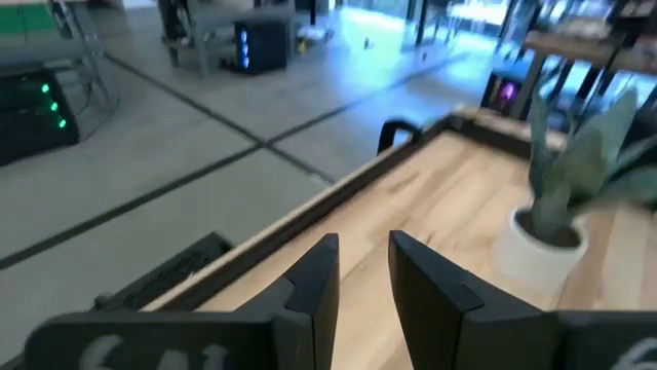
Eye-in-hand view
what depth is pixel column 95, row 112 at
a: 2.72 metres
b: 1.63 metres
a: 2.72 metres
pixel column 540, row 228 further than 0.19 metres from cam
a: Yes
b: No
a: Yes
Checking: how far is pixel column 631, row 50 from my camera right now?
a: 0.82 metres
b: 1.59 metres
b: 1.59 metres
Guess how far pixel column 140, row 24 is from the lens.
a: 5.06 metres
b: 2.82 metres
a: 5.06 metres
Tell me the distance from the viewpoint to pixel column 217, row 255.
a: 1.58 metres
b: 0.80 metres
b: 0.80 metres
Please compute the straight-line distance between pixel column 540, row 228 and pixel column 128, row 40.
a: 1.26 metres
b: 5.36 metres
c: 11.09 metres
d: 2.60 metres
b: 5.36 metres
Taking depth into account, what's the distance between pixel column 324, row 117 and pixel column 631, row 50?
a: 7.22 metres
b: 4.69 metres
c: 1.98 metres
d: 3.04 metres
c: 1.98 metres
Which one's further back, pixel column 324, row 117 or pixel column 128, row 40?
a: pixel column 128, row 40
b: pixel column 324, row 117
a: pixel column 128, row 40
